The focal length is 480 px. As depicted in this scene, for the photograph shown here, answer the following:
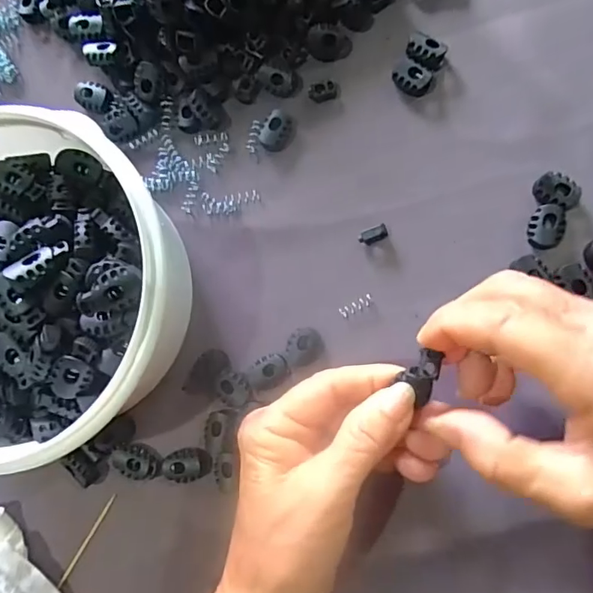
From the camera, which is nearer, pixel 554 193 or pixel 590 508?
pixel 590 508

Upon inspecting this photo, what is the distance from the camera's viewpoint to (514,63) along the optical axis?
0.868 ft

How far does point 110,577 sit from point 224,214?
8.52 inches

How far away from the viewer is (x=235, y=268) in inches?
10.87

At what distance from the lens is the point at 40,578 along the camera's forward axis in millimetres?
266

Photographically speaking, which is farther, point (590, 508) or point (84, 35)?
point (84, 35)

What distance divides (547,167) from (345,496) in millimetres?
198

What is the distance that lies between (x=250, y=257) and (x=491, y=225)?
0.13m

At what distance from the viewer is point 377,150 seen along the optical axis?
0.27 metres

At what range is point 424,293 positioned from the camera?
0.26m

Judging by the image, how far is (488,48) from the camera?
0.877 feet

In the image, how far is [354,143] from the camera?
0.27 m

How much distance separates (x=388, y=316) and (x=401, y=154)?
0.297 ft

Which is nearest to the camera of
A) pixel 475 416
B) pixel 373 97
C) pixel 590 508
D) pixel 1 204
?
pixel 590 508

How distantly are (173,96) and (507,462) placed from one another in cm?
25.6

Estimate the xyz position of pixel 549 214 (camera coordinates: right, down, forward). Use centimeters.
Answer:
(12.9, -4.2, 24.6)

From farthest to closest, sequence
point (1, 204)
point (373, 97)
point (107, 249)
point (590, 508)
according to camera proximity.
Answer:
1. point (373, 97)
2. point (1, 204)
3. point (107, 249)
4. point (590, 508)

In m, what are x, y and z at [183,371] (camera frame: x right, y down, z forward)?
(-0.064, 0.043, 0.273)

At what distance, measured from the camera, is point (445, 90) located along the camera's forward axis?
26.9 centimetres

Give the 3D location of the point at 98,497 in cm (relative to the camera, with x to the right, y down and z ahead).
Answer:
(-11.3, 11.5, 27.5)

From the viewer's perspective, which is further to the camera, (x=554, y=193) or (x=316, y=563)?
(x=554, y=193)

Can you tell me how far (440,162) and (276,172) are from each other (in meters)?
0.09

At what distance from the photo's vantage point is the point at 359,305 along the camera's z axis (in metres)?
0.27
